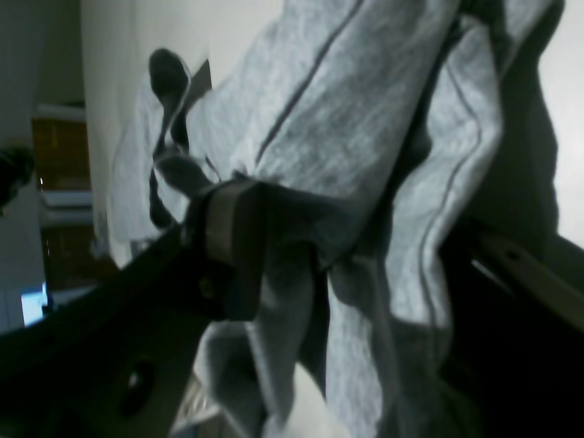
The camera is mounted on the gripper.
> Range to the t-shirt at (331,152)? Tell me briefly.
Roughly 8 centimetres.
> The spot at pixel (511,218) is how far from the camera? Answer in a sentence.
It's 9 centimetres away.
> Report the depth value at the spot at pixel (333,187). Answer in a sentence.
I'd estimate 9 centimetres.
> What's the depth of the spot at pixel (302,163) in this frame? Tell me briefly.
Looks like 9 centimetres.
